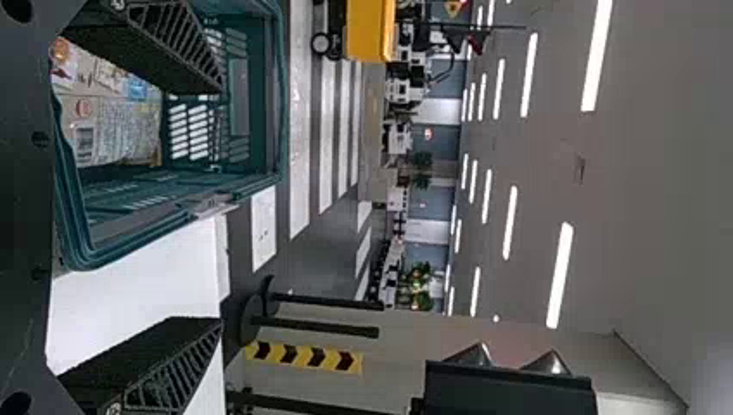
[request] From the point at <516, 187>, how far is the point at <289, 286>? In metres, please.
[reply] about 4.34 metres
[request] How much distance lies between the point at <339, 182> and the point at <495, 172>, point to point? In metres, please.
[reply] about 4.19 metres
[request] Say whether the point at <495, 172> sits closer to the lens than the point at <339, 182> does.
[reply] nope
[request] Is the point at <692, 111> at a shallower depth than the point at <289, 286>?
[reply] yep
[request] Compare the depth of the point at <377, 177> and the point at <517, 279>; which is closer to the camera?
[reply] the point at <517, 279>
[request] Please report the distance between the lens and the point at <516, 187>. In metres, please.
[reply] about 6.16 metres
